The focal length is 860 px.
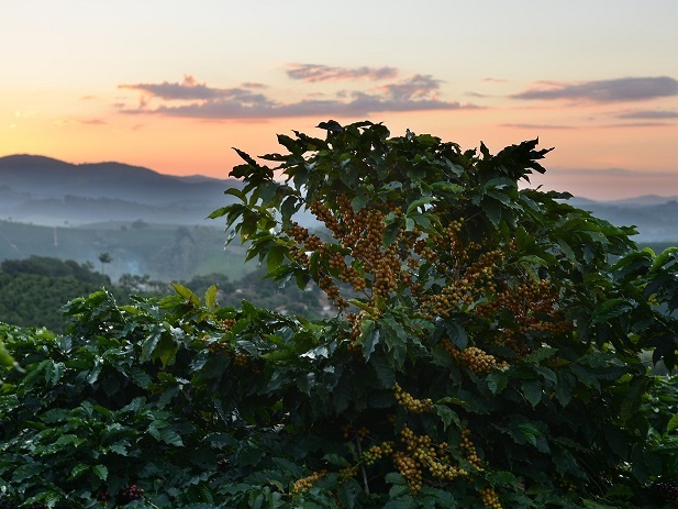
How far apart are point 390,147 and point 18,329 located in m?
2.17

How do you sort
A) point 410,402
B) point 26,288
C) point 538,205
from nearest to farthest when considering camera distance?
1. point 410,402
2. point 538,205
3. point 26,288

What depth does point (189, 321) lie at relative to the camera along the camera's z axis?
114 inches

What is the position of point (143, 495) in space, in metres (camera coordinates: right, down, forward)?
(-0.55, 0.67, 2.42)

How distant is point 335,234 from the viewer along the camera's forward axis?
2837 millimetres

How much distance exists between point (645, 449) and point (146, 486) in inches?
61.4

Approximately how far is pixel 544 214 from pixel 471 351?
1.86 ft

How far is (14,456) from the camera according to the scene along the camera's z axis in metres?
2.64

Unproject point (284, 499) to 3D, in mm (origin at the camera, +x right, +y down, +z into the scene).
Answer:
(-147, 654, 2313)

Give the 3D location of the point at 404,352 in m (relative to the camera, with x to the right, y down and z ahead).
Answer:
(0.18, 0.27, 2.38)

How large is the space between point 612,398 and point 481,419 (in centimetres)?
44

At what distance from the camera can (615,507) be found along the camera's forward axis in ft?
8.63

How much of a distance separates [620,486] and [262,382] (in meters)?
1.13

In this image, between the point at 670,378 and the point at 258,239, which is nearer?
the point at 258,239

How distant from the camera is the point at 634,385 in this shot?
2654 millimetres

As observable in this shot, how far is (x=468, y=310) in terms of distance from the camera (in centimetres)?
269

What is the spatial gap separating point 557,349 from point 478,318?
264mm

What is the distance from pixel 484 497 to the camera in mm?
2390

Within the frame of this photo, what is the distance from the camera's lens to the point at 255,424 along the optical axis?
2951 millimetres

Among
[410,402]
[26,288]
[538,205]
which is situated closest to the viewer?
[410,402]

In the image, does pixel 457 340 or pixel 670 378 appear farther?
pixel 670 378

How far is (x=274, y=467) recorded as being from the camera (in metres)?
2.55
